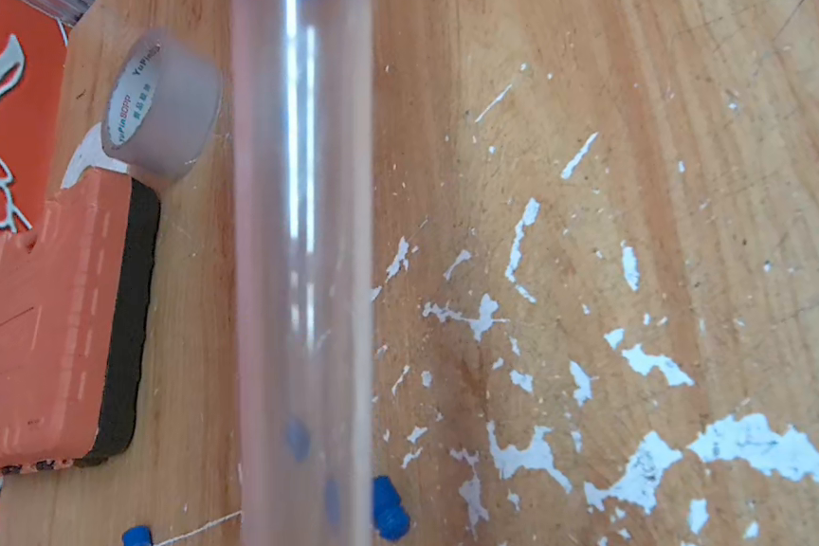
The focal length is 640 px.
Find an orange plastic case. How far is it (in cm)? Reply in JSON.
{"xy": [41, 389], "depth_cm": 42.0}
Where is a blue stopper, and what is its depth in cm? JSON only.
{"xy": [136, 538], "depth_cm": 38.1}
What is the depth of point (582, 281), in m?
0.23
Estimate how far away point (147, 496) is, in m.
0.40
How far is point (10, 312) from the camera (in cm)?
50.2
